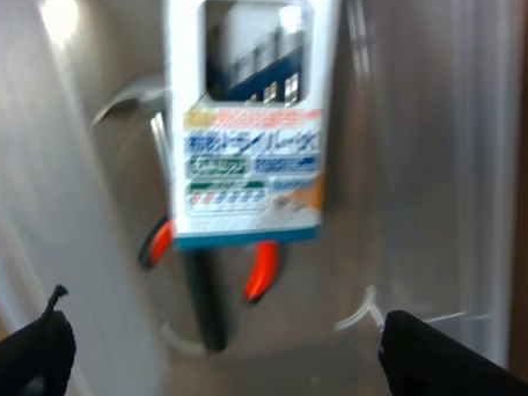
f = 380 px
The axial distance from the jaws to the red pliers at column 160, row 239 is 5.0 inches.
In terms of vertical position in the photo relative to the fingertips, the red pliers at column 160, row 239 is further up.
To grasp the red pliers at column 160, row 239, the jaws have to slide left.
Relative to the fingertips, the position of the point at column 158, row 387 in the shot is lower.
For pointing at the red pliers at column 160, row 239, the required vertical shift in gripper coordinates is down.
